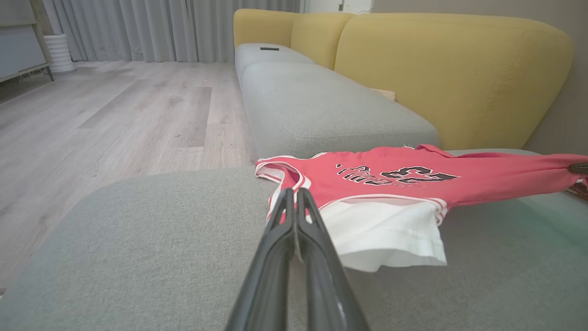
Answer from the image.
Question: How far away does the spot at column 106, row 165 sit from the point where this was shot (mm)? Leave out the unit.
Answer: 975

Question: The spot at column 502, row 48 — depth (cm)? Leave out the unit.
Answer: 59.8

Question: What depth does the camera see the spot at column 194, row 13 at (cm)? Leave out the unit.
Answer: 283.1

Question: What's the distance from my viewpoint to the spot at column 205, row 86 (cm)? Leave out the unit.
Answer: 214.2

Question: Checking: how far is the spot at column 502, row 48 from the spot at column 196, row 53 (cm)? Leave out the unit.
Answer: 343.0

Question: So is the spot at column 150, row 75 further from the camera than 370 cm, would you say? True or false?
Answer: False.

